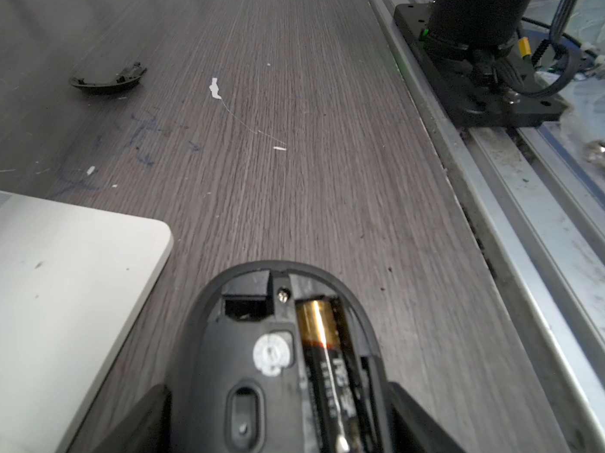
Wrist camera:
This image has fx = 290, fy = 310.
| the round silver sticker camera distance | 8 cm |
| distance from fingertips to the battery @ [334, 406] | 3 cm |
